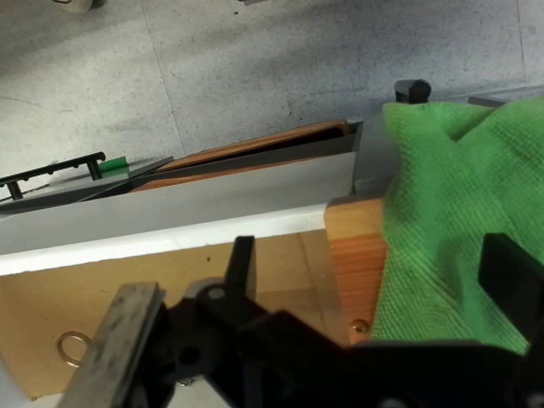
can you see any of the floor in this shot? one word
Yes
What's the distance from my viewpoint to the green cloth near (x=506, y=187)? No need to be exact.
About 15 cm
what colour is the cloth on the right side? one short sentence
The cloth is green.
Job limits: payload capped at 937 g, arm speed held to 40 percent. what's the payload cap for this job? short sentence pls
The payload cap is 937 g.
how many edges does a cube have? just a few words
12 edges
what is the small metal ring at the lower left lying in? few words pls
an open drawer
